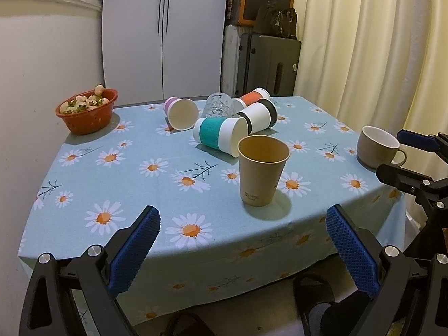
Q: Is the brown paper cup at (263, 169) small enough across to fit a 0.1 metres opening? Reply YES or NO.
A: YES
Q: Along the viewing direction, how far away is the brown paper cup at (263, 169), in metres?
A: roughly 0.253 metres
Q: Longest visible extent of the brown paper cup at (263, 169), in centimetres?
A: roughly 10.3 centimetres
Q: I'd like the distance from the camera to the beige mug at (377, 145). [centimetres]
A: roughly 37.1 centimetres
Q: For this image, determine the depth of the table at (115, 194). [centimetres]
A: roughly 28.0 centimetres
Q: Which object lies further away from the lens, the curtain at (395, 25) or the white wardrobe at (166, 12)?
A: the white wardrobe
